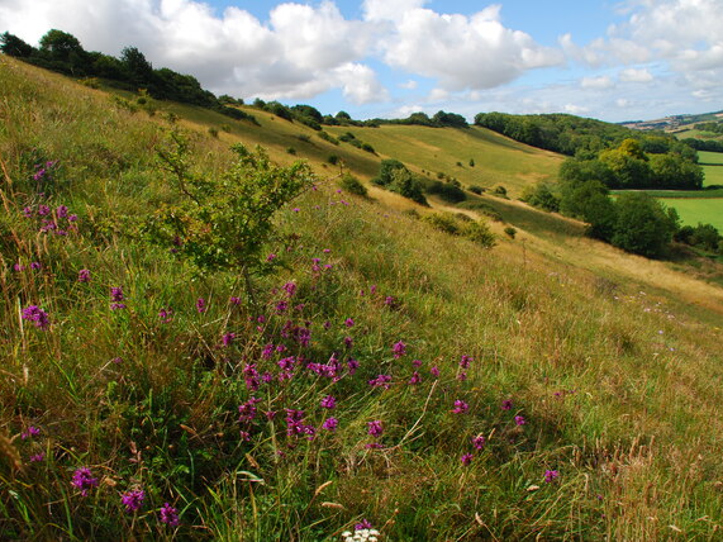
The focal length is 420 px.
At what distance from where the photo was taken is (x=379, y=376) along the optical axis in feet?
8.13

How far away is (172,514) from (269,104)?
72861mm

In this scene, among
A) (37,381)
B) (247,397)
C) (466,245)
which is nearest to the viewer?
(37,381)

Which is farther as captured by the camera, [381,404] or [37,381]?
[381,404]

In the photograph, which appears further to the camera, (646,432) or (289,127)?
(289,127)

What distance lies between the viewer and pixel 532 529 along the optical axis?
1.93 meters

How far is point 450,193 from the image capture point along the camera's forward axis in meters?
56.1

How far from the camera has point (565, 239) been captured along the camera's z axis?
1986 inches

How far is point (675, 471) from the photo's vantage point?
100 inches

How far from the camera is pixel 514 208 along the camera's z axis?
58098 mm

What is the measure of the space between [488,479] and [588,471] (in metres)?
0.83

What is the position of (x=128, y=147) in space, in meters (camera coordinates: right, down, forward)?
(-3.64, -1.93, 6.59)

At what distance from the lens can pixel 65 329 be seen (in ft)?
7.38

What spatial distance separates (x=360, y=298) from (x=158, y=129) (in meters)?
6.08

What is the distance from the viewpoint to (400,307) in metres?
4.16

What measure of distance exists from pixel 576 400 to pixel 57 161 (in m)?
5.73

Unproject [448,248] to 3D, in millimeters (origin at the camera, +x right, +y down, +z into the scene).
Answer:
(1733, -440, 8394)

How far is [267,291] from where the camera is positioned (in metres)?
3.35

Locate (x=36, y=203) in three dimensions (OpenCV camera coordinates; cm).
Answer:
(-297, -62, 385)

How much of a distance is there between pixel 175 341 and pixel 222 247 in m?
0.75

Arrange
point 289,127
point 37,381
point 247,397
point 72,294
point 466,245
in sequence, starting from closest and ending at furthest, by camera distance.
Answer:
point 37,381 < point 247,397 < point 72,294 < point 466,245 < point 289,127

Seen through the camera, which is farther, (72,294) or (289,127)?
(289,127)

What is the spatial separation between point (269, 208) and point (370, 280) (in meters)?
1.89
